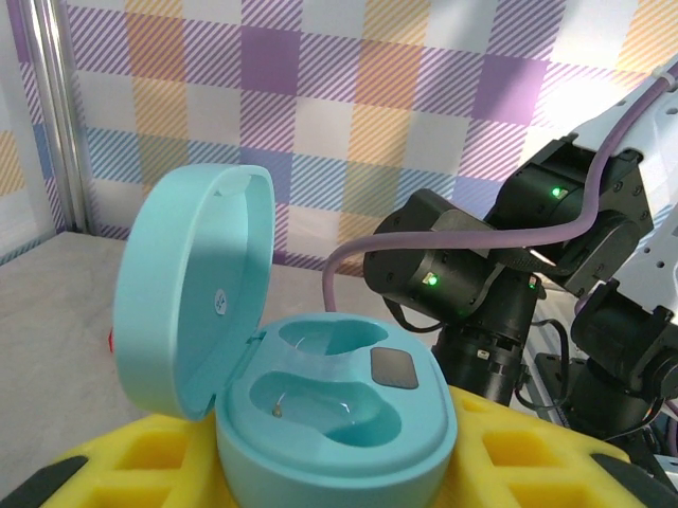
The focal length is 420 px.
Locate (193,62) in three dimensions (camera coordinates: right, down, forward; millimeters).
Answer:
(-213, -294, 631)

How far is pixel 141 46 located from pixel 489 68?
52.0cm

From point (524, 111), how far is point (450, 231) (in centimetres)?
48.0

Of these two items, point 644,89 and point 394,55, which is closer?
point 644,89

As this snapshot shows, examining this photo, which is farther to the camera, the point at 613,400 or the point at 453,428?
the point at 613,400

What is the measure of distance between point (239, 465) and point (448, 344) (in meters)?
0.242

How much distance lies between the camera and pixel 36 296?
20.70 inches

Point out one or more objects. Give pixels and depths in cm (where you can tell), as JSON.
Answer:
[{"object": "teal charging case", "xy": [350, 423], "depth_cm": 6.8}, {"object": "lid", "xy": [189, 286]}]

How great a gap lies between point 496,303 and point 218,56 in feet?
1.831

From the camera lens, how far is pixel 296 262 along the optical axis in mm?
756

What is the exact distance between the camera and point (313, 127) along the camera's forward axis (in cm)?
65.2

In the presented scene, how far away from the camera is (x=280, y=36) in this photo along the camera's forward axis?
60.1cm

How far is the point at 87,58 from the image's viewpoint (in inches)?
25.37

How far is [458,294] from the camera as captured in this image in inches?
9.61

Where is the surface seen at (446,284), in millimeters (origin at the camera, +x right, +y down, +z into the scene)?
(65, 17, 238)

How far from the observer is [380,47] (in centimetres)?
59.3

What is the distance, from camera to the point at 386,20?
578mm

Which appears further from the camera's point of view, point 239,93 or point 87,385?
point 239,93
